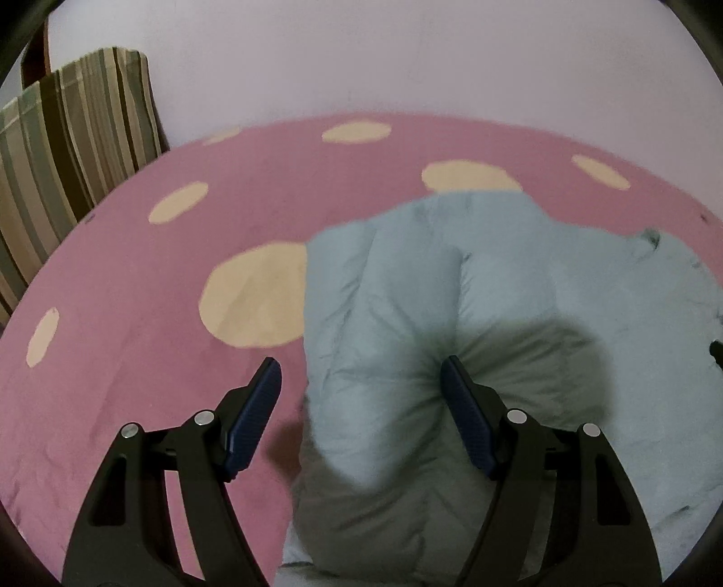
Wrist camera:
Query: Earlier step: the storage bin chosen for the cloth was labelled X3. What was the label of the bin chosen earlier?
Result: X3
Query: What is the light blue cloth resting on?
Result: The light blue cloth is on a pink surface with cream spots.
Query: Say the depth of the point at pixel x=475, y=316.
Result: It's roughly 140 millimetres from the lens.
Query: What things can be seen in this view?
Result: Blue cloth, pink spotted surface, striped fabric, pale wall, black gripper jaws
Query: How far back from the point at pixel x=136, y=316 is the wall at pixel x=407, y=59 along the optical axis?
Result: It's 194 millimetres farther away.
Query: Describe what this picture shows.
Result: A robot gripper's black jaws are over a crumpled pale blue cloth on a pink spotted surface, with a striped fabric item at the upper left.
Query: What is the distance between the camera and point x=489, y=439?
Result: Around 67 millimetres.
